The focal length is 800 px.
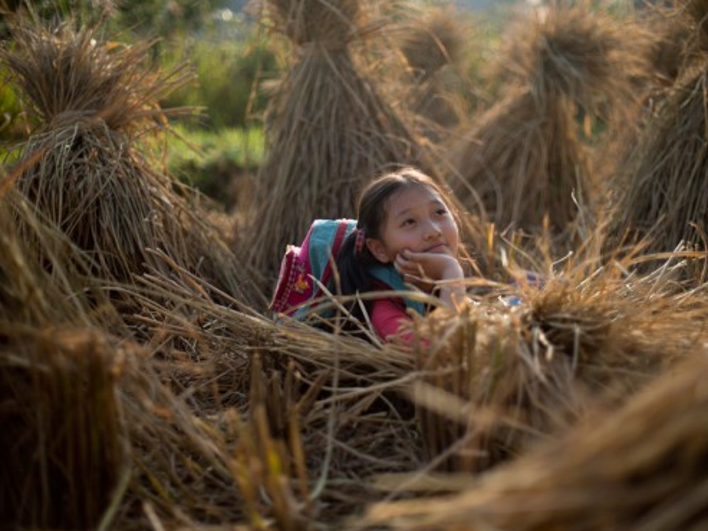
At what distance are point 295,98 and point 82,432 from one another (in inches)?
82.2

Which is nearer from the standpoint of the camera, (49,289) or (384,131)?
(49,289)

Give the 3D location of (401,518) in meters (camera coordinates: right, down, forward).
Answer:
(0.07, 0.36, 1.15)

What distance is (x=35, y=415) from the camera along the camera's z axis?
4.37 ft

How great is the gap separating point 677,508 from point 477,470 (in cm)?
55

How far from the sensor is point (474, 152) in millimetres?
3814

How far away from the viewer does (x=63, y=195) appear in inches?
91.6

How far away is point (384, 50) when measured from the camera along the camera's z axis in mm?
3312

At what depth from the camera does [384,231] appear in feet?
7.20

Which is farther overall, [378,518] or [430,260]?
[430,260]

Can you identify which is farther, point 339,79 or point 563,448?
point 339,79

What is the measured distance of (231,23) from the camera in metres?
9.08

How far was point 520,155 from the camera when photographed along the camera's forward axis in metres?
3.69

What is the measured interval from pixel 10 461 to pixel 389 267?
1173 mm

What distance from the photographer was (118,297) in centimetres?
232

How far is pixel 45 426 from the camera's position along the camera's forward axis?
1.31m

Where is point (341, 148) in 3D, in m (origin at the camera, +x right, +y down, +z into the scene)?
(-0.05, -0.46, 3.12)

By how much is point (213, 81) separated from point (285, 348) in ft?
20.4

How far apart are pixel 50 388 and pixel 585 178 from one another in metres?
2.91

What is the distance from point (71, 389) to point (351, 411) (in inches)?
23.4

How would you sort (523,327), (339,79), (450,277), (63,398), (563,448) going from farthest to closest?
1. (339,79)
2. (450,277)
3. (523,327)
4. (63,398)
5. (563,448)

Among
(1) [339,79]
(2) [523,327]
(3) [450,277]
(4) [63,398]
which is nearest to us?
(4) [63,398]

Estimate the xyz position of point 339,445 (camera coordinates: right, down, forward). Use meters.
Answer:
(-0.03, 0.35, 1.55)
